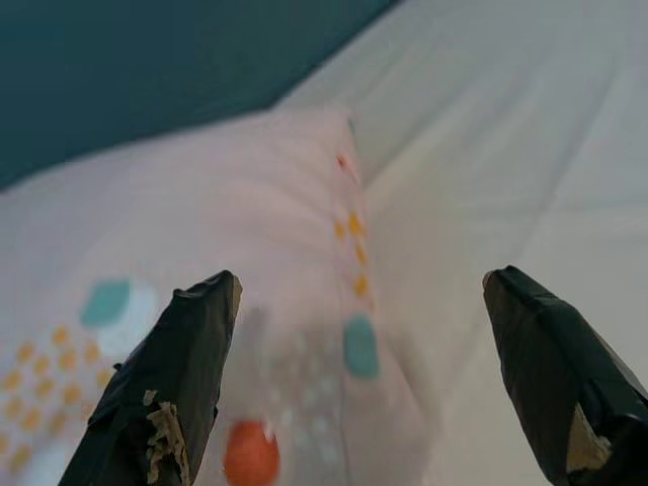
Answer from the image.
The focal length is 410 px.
1. Tell me how far into the scene the spot at x=525, y=177 sits, measured from the camera. (Unit: mm) A rough figure will do.
360
2. Find the distance between the spot at x=448, y=250 and the camera. (Unit: mm) A rough figure will do.
321
3. Please determine how far apart the spot at x=517, y=226 and the spot at x=294, y=369 are. (Unit: mm) A rough figure will do.
226
